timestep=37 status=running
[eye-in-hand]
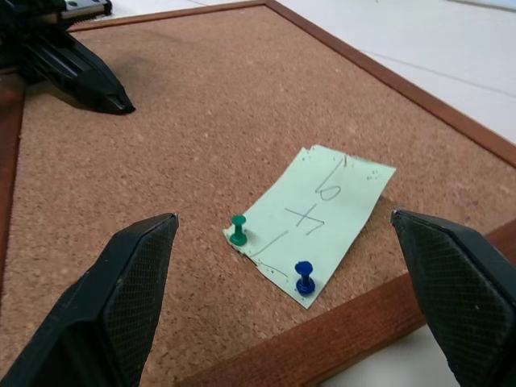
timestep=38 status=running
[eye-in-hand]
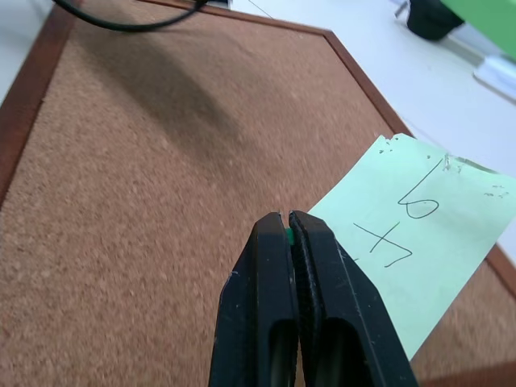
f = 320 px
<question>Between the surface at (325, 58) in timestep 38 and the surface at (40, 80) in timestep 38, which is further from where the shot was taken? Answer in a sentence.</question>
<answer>The surface at (325, 58) in timestep 38 is farther.</answer>
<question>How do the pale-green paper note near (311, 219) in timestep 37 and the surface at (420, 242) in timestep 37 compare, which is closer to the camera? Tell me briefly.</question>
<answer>The surface at (420, 242) in timestep 37.</answer>
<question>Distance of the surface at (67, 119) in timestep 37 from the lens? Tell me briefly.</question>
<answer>0.213 meters from the camera.</answer>
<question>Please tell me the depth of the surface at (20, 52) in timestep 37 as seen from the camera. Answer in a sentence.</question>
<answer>It's 0.215 meters away.</answer>
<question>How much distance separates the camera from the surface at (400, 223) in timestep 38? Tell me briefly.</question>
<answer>Depth: 0.157 meters.</answer>
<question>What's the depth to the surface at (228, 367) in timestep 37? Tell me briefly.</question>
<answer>Estimated at 0.107 meters.</answer>
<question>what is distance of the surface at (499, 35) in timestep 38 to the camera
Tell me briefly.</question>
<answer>About 0.477 meters.</answer>
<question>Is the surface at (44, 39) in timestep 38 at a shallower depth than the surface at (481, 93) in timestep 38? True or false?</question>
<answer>True.</answer>
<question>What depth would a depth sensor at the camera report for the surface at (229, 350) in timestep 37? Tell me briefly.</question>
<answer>0.113 meters.</answer>
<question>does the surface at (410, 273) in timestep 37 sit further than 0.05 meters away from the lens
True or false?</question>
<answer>True.</answer>
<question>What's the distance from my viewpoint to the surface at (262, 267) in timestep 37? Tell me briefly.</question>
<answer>About 0.134 meters from the camera.</answer>
